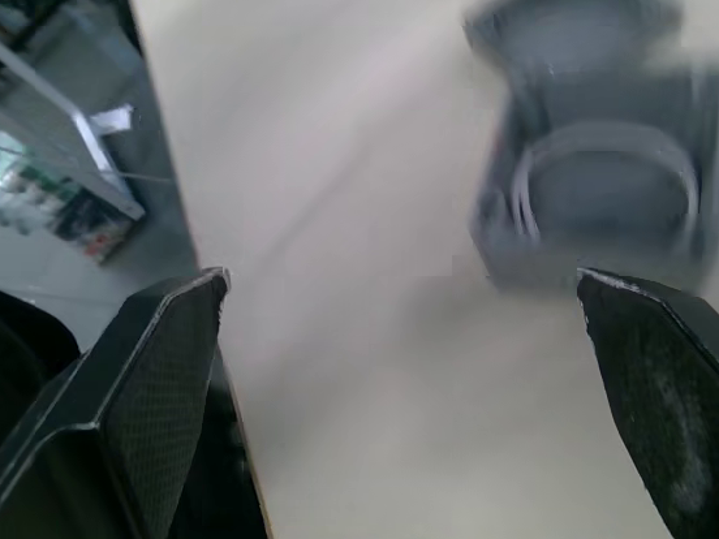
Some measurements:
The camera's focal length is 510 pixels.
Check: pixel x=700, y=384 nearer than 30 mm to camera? No
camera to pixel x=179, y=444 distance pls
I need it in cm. About 7.8 cm
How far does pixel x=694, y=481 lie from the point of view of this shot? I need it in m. About 0.067 m
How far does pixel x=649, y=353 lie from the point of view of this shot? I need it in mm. About 77 mm
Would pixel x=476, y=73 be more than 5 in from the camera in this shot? Yes
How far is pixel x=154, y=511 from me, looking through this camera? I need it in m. About 0.069 m
